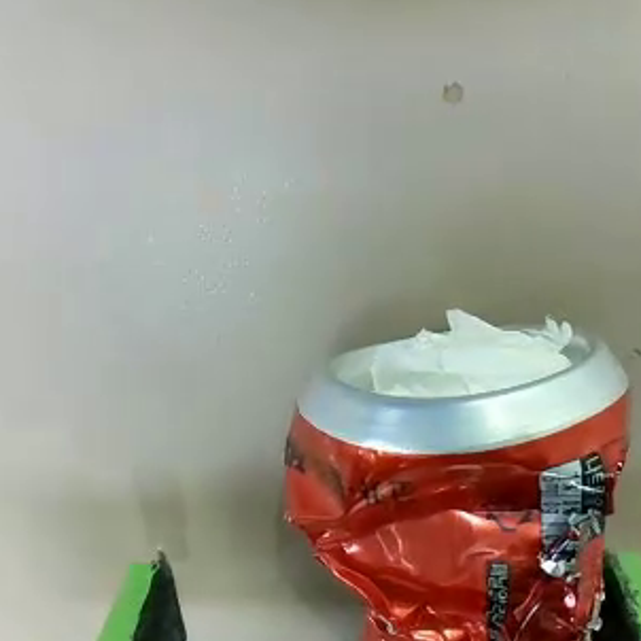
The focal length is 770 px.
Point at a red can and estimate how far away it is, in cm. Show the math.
Position in the image: (465, 574)
Edge pixels: (324, 567), (600, 574)
Size in the image = √((600 − 324)² + (574 − 567)²) = 276 px
Real size ≈ 4.3 cm
Distance = focal length × real size ÷ size in the image = 770 × 4.3 ÷ 276 = 12.0 cm
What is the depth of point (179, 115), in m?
0.131
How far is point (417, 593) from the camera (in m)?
0.113
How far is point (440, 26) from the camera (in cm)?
12.7
